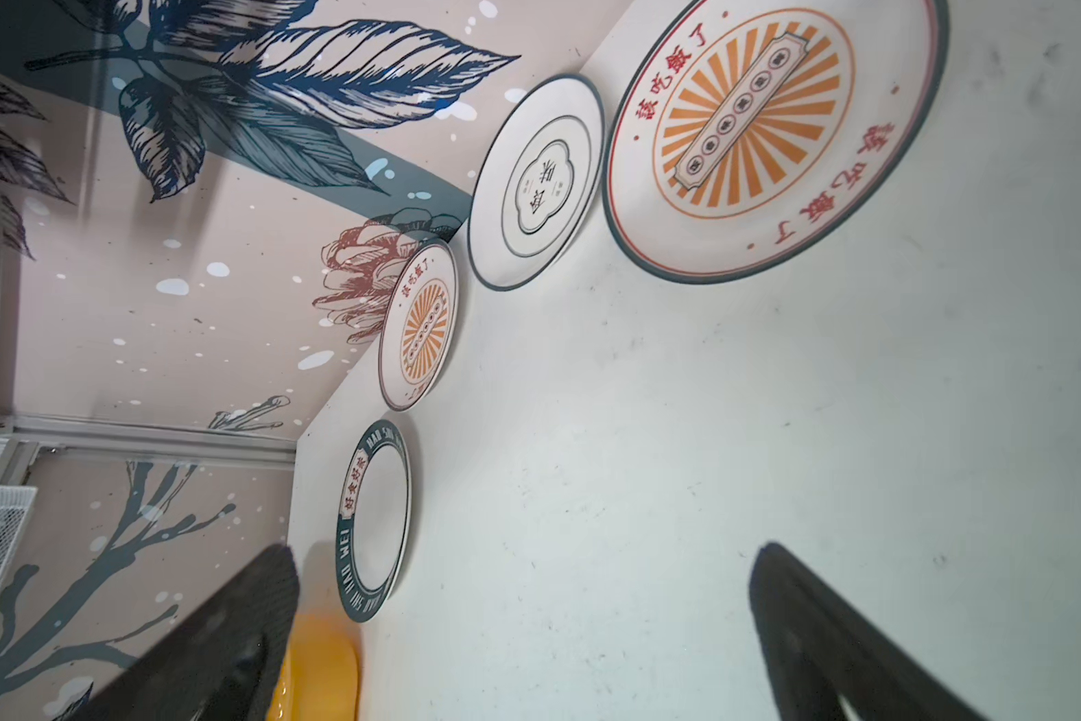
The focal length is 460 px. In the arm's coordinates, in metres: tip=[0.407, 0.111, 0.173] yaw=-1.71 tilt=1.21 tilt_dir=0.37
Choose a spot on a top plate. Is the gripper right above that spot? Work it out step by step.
Top plate: at (780, 90)
Spot straight below the gripper: (840, 563)
Error right in the picture ~ 0.039 m, ignoring height (the point only appears left of the landing spot because of the viewpoint)
Error up in the picture ~ 0.203 m
Picture right, in the arm's axes = (cos(yaw), sin(yaw)) = (cos(-1.71), sin(-1.71)) = (-0.139, -0.990)
Picture up, in the arm's axes = (-sin(yaw), cos(yaw)) = (0.990, -0.139)
Move = error right * picture right + error up * picture up = 0.039 * (-0.139, -0.990) + 0.203 * (0.990, -0.139) = (0.196, -0.067) m
New position = tip + move = (0.407, 0.111) + (0.196, -0.067) = (0.603, 0.044) m
Length of the move = sqrt(0.196**2 + (-0.067)**2) = 0.207 m
Lined up (within 0.02 m)? 0.207 >= 0.02, so no
